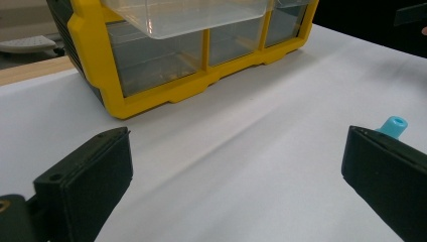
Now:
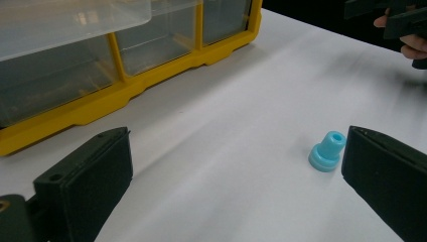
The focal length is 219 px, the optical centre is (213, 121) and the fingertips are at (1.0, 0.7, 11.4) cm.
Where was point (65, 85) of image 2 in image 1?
[159, 70]
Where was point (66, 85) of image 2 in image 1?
[160, 70]
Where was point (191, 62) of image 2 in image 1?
[254, 60]
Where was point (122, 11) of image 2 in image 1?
[239, 9]
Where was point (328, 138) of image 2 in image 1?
[390, 121]
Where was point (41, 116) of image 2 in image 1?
[148, 91]
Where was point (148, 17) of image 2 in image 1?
[262, 13]
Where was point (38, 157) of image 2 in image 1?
[142, 125]
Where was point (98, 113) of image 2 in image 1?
[184, 94]
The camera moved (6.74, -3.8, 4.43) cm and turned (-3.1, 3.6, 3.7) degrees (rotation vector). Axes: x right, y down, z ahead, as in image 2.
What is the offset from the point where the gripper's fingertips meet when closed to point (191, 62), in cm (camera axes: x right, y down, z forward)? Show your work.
In image 1: (254, 60)
Lens distortion: small
Corrected for the turn = (254, 60) rotated by (3.1, -3.6, -3.7) degrees = (236, 46)
Disparity in x = 236 - 191 = 45 px
Pixels from centre = 236 - 213 = 23 px
Depth = (focal length · move right - pixels from centre · move ahead) / disparity = (219 · 6.74 - 23 · 4.43) / 45 = (1476.06 - 101.89) / 45 = 1374.17 / 45 = 30.5 cm
Right of the camera = (x - centre x) · depth / focal length = (191 - 213) · 30.5 / 219 = -3.1 cm
Down from the camera = (y - centre y) · depth / focal length = (62 - 121) · 30.5 / 219 = -8.2 cm
Offset = (right, down, depth) - fingertips = (-3.1, -8.2, 30.5) - (1.0, 0.7, 11.4) = (-4.1, -8.9, 19.1) cm
Between the fingers? no
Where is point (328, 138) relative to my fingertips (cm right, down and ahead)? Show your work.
In image 1: (390, 121)
Lens distortion: small
Corrected for the turn = (390, 121) rotated by (3.1, -3.6, -3.7) degrees = (368, 99)
Disparity in x = 368 - 328 = 40 px
Pixels from centre = 368 - 213 = 155 px
Depth = (focal length · move right - pixels from centre · move ahead) / disparity = (219 · 6.74 - 155 · 4.43) / 40 = (1476.06 - 686.65) / 40 = 789.41 / 40 = 19.7 cm
Right of the camera = (x - centre x) · depth / focal length = (328 - 213) · 19.7 / 219 = 10.3 cm
Down from the camera = (y - centre y) · depth / focal length = (138 - 121) · 19.7 / 219 = 1.5 cm
Offset = (right, down, depth) - fingertips = (10.3, 1.5, 19.7) - (1.0, 0.7, 11.4) = (9.3, 0.8, 8.3) cm
Between the fingers? no
